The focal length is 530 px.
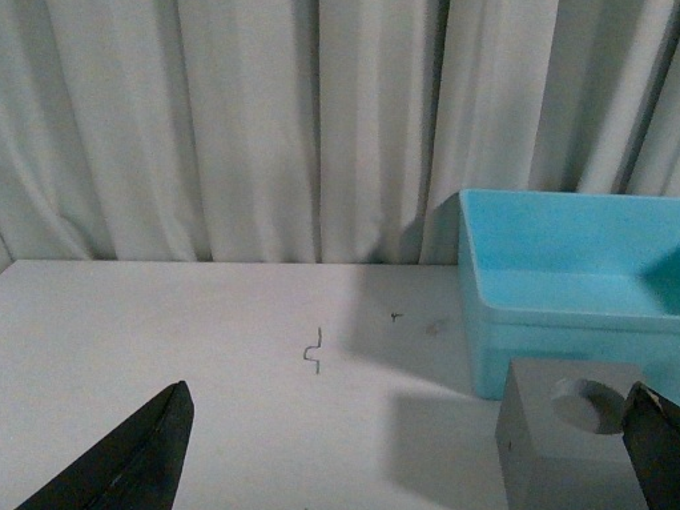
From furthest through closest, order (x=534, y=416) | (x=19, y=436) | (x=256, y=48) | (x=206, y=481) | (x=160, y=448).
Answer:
(x=256, y=48), (x=19, y=436), (x=206, y=481), (x=534, y=416), (x=160, y=448)

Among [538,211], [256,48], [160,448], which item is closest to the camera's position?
[160,448]

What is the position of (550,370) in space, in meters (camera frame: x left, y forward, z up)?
(-0.149, 0.369, -0.082)

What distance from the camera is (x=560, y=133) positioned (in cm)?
57.8

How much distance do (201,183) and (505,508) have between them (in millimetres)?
446

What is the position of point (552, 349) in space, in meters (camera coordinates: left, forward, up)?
(-0.169, 0.414, -0.075)

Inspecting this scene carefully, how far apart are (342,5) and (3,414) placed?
0.469m

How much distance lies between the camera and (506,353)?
0.422 metres

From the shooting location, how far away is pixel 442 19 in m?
0.510

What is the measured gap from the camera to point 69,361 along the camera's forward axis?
51.1 centimetres

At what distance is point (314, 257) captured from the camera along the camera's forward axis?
0.660 meters

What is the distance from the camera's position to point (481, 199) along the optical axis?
0.593 metres

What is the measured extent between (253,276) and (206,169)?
0.135 m

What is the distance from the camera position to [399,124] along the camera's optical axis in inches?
22.05

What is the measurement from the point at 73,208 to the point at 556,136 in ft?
1.859

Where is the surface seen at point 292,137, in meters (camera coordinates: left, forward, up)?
(0.051, 0.576, 0.125)

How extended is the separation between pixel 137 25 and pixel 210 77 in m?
0.081

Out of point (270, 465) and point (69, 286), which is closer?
point (270, 465)

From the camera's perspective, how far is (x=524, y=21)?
1.627 feet

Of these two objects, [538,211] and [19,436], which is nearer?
[19,436]

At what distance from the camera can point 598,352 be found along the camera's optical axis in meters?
0.410

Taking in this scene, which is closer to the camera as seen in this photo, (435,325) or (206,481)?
(206,481)

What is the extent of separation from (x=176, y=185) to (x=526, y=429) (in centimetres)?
46.1
